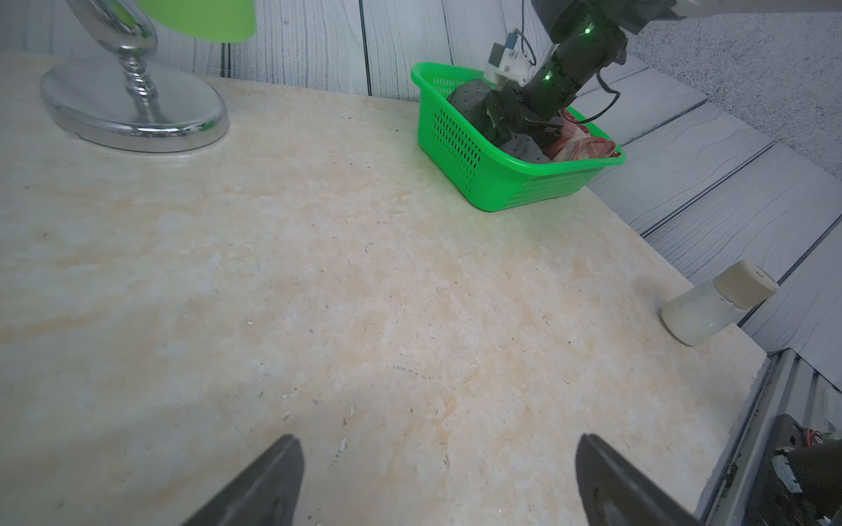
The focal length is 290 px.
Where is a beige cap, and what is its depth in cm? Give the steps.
Position in the image: (746, 284)
Edges: (730, 300), (761, 269)
Size in the image = √((761 - 730)² + (300 - 269)²) = 44 px
True size ≈ 5.2 cm
Depth = focal length · true size / size in the image = 290 · 5.2 / 44 = 34.3 cm
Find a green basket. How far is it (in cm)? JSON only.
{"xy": [455, 149], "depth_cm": 41.4}
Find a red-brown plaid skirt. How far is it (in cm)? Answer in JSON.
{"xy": [583, 146], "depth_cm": 45.8}
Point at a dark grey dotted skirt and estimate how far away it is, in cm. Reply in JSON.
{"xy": [469, 93], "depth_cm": 43.9}
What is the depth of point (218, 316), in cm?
21.9
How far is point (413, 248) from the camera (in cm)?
33.9
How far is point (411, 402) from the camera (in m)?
0.232
